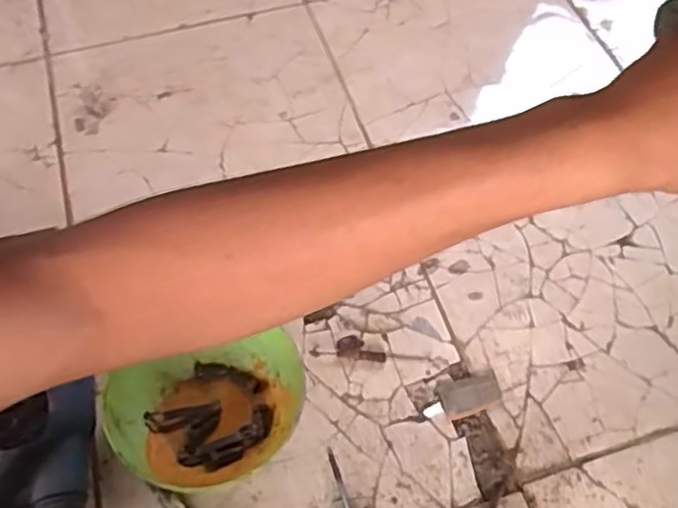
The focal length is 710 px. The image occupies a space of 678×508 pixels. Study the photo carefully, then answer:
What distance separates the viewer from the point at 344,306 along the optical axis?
79.9cm

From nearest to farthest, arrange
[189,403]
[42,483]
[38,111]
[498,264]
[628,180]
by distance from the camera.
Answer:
[628,180] → [42,483] → [189,403] → [498,264] → [38,111]

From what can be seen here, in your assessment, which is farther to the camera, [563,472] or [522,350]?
[522,350]

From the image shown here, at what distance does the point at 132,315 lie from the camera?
31.4 cm

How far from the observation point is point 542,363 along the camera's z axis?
0.756 meters

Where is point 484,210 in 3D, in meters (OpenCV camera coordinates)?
(0.064, -0.019, 0.309)

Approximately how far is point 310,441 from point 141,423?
0.167 metres

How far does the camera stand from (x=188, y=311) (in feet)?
1.046

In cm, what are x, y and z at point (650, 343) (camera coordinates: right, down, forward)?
(33.9, 9.8, 76.0)

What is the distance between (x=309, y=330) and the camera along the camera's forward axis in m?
0.781

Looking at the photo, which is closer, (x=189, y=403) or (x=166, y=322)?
(x=166, y=322)

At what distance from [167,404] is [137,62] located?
0.508 m

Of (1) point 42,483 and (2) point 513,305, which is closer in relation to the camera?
(1) point 42,483

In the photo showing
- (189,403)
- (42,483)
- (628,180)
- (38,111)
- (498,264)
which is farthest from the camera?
(38,111)

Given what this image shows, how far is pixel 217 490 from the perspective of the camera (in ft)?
2.241

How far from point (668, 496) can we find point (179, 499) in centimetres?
46.7

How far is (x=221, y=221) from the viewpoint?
1.021ft

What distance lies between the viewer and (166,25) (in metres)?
1.033

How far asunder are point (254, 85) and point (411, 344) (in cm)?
42.9

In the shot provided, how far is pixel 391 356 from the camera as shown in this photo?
0.764 metres

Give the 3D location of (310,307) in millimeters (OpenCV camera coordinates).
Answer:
(-13, 26, 341)

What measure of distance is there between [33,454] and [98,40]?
0.614 metres

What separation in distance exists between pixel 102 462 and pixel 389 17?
714mm
